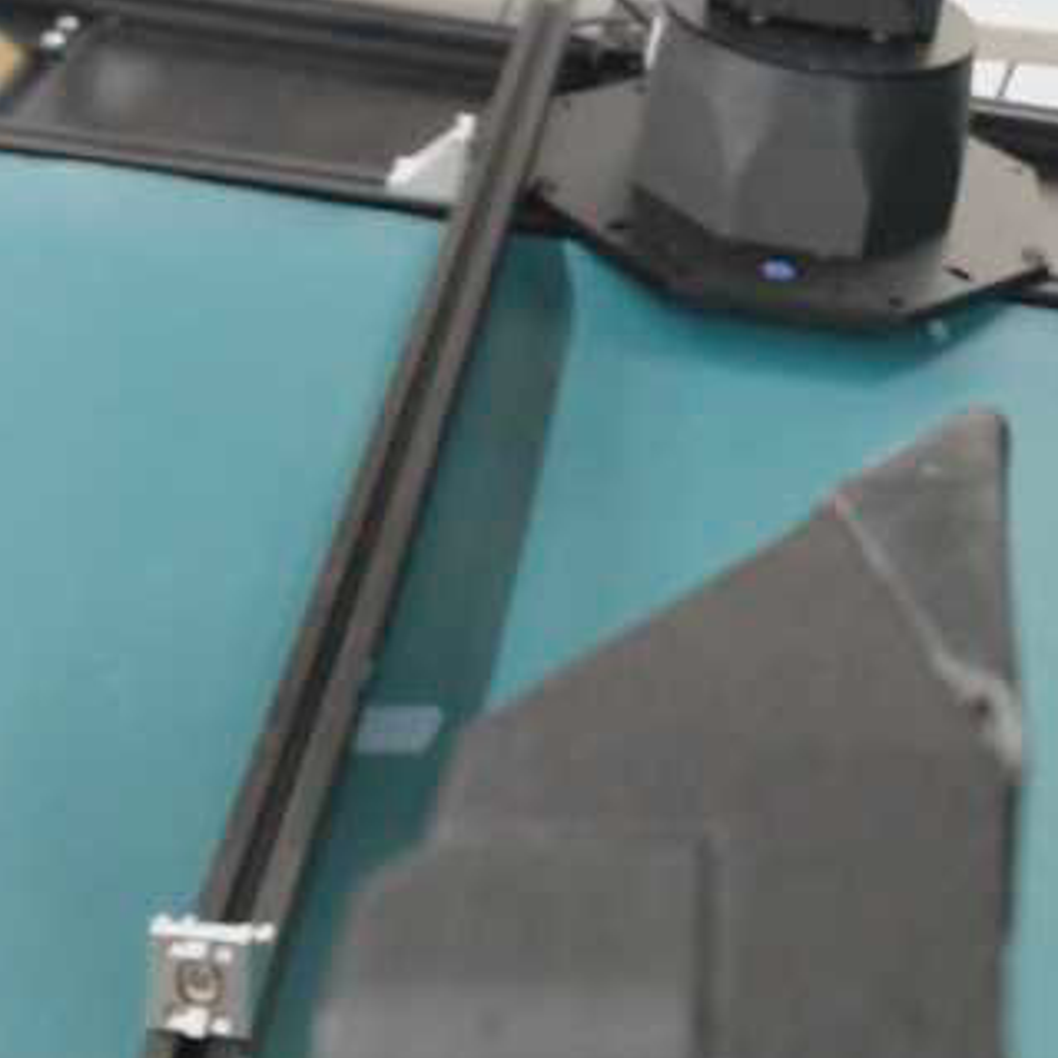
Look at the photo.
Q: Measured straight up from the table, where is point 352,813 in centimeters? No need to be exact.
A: around 0cm
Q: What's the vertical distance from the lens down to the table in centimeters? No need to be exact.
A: around 39cm
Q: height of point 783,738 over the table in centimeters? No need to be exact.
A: around 34cm
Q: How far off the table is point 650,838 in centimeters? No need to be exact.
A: around 34cm
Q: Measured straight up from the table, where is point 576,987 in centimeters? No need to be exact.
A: around 34cm
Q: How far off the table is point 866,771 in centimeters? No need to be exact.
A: around 34cm
